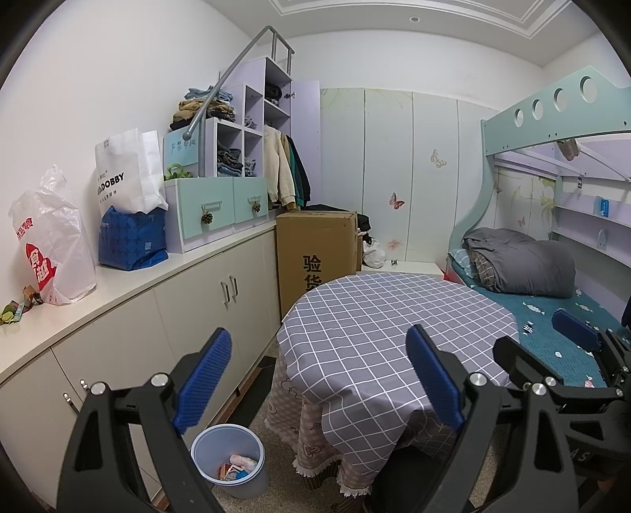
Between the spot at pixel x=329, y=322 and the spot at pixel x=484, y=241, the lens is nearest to the spot at pixel x=329, y=322.
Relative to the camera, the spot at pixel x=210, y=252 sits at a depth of 88.4 cm.
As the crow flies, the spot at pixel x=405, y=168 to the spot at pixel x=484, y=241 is 85.4 cm.
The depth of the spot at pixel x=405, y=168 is 179.1 cm.
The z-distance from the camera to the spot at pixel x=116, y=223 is 62.3 cm.
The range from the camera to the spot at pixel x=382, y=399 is 31.6 cm.
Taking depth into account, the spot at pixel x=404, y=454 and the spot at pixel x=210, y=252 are 90.1 cm apart.
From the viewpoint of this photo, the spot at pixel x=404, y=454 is 35.5 cm away.
